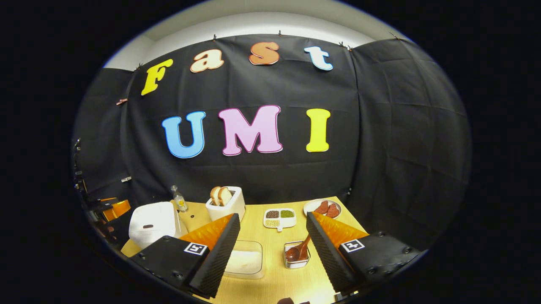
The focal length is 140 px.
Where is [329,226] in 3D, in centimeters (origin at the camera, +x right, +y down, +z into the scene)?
(5.3, 7.3, 9.9)

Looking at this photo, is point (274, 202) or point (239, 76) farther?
point (274, 202)

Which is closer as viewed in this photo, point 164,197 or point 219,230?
point 219,230

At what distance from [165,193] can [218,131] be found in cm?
64.1

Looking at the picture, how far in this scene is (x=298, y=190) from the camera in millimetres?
862

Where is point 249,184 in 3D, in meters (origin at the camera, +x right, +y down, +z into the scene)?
(-0.135, 0.210, 0.828)

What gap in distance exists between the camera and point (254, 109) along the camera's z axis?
29.01 inches

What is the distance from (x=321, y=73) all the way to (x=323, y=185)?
2.894 ft

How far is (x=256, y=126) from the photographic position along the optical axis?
29.82 inches

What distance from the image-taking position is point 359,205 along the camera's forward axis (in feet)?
2.621

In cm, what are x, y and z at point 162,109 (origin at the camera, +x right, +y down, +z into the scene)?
(-71.2, -33.9, 62.0)

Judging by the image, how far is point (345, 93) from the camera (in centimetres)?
77.4

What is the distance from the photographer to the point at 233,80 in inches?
27.07

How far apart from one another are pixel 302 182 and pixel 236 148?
483mm

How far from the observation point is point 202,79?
66.0 cm

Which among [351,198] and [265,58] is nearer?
[265,58]

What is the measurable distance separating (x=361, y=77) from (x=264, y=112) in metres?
0.876

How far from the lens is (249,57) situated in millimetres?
659

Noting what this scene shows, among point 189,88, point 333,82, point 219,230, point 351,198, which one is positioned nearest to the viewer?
point 219,230

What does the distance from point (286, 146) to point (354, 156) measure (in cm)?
53.3

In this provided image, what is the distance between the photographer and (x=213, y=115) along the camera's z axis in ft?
2.384

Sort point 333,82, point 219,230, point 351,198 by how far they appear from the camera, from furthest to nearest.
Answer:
point 351,198 → point 333,82 → point 219,230

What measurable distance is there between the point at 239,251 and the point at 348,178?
90.3 centimetres
